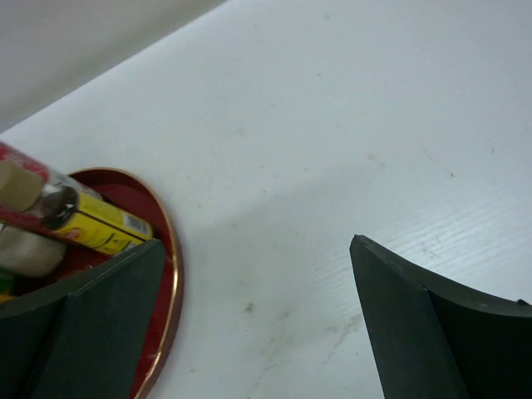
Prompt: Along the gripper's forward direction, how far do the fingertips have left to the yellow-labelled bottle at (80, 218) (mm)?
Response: 71 millimeters

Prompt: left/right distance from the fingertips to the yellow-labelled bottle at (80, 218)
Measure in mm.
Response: left 138 millimeters

